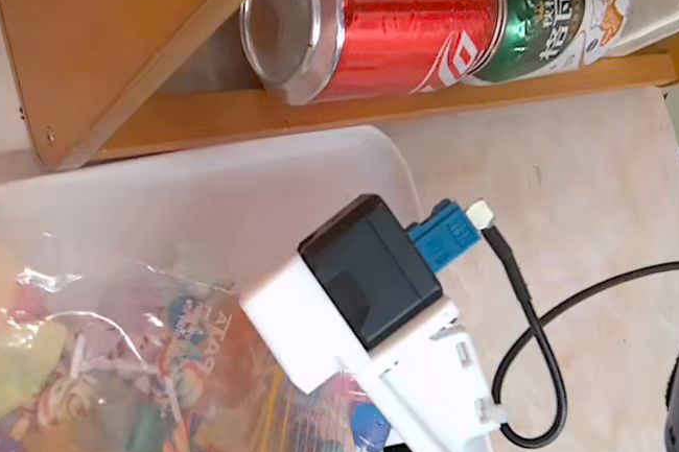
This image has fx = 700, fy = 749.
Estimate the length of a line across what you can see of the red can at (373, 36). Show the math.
True span ≈ 12.2 cm
Opposite edges: (241, 36), (499, 36)
Span in pixels = 499 - 241 = 258 px
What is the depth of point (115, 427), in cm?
25.8
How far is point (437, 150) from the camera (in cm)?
40.6
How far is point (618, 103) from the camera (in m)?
0.517
